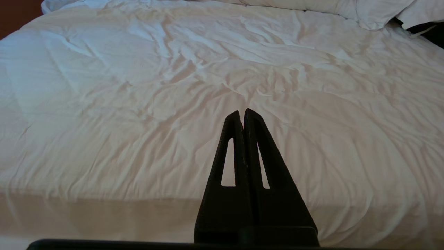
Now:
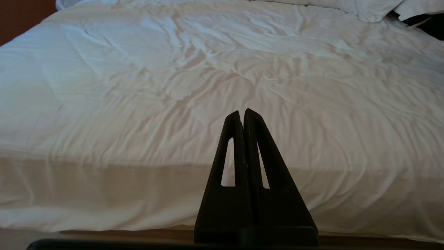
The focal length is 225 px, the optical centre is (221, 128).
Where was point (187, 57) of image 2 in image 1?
[174, 69]
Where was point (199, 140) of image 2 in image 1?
[182, 170]
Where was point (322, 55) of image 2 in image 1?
[321, 66]
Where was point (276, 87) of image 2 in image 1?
[271, 104]
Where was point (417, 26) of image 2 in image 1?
[421, 34]
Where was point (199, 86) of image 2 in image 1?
[186, 104]
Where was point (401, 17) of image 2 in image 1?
[404, 25]
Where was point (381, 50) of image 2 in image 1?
[383, 61]
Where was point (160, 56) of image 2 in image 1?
[145, 68]
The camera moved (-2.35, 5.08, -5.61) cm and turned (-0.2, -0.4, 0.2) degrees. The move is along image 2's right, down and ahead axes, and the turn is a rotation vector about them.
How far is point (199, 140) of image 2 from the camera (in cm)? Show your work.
Same point in image 1: (182, 170)
Lens distortion: small
With the camera's turn undone = (182, 170) rotated by (0.2, 0.4, -0.2) degrees = (184, 169)
Parallax in y = 169 - 140 = 29 px
Pixels from centre = 169 - 128 = 41 px
Depth = (focal length * move down - pixels from centre * move ahead) / parallax = (225 * 5.08 - 41 * (-5.61)) / 29 = (1143 - (-230.01)) / 29 = 1373.01 / 29 = 47.3 cm
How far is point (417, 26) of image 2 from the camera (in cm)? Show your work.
Same point in image 1: (421, 34)
Lens distortion: small
With the camera's turn undone = (421, 34) rotated by (0.2, 0.4, -0.2) degrees = (424, 32)
Parallax in x = 424 - 417 = 7 px, too small to triangulate
Estimated depth: about 98.6 cm
